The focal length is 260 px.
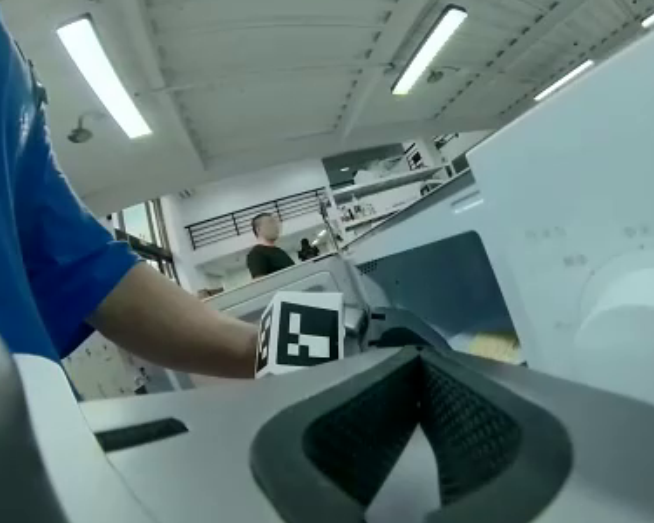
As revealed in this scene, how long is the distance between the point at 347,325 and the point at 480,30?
3.331 metres

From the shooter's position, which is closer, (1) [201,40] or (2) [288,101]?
(1) [201,40]

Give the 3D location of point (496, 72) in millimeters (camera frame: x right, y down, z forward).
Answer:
(2112, -2558, 2445)

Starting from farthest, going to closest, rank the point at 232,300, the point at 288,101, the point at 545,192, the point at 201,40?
the point at 288,101
the point at 201,40
the point at 232,300
the point at 545,192

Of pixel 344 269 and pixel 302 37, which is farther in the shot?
pixel 302 37

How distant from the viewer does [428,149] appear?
3.655 metres

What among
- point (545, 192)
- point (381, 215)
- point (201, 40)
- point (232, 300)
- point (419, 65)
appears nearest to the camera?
point (545, 192)

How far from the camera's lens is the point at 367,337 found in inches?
10.23

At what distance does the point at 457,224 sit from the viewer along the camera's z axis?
0.145 metres

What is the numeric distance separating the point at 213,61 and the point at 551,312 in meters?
2.622

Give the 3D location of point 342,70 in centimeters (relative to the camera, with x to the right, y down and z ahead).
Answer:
(4.6, -194.6, 233.1)

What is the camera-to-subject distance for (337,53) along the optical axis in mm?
2063

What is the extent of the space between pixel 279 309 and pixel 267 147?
143.29 inches

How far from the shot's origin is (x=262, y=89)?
2.375m

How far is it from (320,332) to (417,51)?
8.262 ft

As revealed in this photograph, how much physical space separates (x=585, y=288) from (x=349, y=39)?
106.58 inches

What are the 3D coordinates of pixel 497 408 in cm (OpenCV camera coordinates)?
(4.4, 4.4, 6.0)

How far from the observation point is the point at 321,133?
140.32 inches

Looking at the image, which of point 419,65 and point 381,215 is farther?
point 381,215

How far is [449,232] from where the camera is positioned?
0.513 feet

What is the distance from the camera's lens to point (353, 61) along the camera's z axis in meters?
2.200

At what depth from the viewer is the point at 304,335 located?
0.727 ft

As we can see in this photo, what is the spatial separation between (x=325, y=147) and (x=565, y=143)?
3.854 metres
